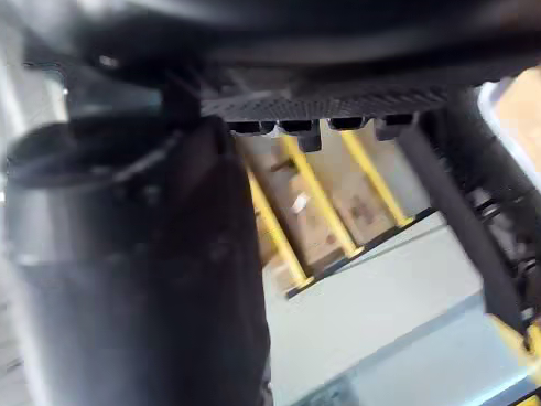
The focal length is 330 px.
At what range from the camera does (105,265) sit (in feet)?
0.144

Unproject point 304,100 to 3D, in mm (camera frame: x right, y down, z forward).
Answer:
(7, -21, 69)

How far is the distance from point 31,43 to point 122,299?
4.6cm

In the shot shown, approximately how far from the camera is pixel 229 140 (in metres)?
0.067

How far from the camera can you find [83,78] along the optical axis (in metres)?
0.055

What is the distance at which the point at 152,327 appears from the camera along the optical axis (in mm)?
47

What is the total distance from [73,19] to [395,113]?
0.074 metres

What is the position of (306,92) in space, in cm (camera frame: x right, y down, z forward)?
(0.7, -2.1, 6.3)

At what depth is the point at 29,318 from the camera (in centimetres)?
4.8

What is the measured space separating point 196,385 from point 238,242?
2.4 cm

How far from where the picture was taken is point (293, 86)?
6.2cm

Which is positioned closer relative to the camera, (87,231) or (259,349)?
(87,231)

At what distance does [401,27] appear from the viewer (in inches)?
1.93

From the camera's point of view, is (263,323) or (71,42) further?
(263,323)

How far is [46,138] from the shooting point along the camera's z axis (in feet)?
0.164

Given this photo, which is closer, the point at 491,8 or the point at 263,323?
the point at 491,8

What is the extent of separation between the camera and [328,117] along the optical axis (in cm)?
9.6

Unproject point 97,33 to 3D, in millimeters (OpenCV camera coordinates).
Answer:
(-25, -25, 51)
